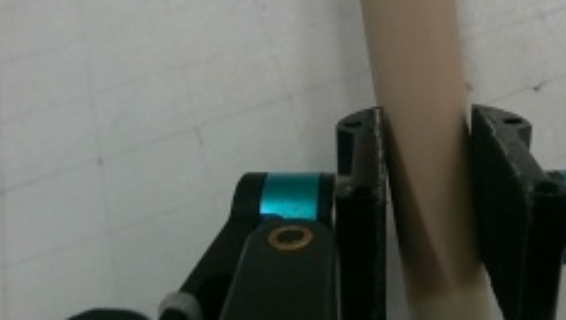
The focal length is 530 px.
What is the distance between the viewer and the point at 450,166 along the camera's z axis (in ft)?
0.283

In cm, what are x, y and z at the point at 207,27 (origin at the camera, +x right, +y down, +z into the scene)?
(-2.0, -3.7, 15.1)

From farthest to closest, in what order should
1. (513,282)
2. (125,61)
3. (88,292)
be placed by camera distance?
(125,61), (88,292), (513,282)

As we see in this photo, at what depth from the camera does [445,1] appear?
0.315 feet

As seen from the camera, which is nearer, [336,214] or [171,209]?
[336,214]

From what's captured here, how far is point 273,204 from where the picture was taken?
80 mm

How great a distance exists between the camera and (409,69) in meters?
0.092

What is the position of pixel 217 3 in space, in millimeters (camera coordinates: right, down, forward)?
(-18, -45, 154)

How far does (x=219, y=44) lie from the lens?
5.81 inches

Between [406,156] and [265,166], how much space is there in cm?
4.8

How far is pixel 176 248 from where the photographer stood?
12.6 cm

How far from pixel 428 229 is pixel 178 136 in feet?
0.244

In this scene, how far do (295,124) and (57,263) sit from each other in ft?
0.204

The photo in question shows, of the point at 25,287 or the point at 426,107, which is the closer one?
the point at 426,107

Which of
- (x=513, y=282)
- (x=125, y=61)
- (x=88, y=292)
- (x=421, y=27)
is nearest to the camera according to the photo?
(x=513, y=282)

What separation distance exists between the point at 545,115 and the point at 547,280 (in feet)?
0.211

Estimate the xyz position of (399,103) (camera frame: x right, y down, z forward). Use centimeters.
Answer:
(2.1, -1.0, 9.1)

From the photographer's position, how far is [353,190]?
0.073m

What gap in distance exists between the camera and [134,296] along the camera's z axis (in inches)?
4.84

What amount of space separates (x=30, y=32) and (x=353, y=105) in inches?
3.79

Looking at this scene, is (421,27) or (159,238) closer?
(421,27)

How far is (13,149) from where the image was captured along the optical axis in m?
0.146
